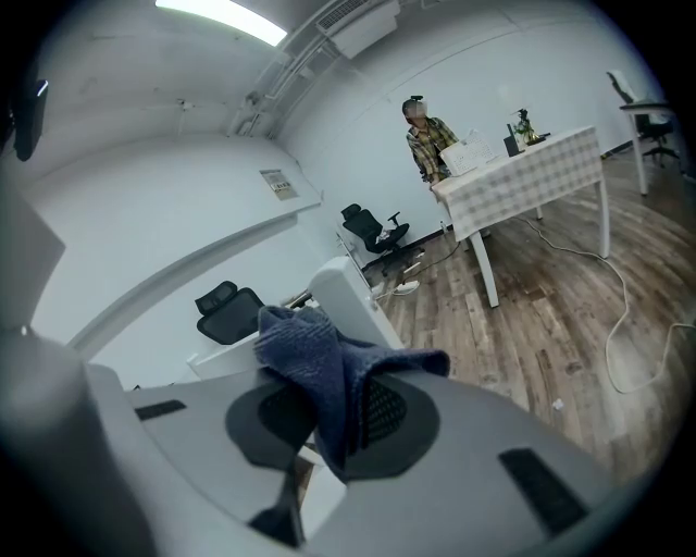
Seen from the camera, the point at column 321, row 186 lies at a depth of 2.55 metres.
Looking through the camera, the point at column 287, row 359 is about 0.07 metres away.
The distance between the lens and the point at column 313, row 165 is 2.41 metres.
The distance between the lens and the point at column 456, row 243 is 1.71 metres.
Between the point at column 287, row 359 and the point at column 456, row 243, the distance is 2.20 metres.
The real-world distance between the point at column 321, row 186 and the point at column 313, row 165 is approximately 0.37 metres.
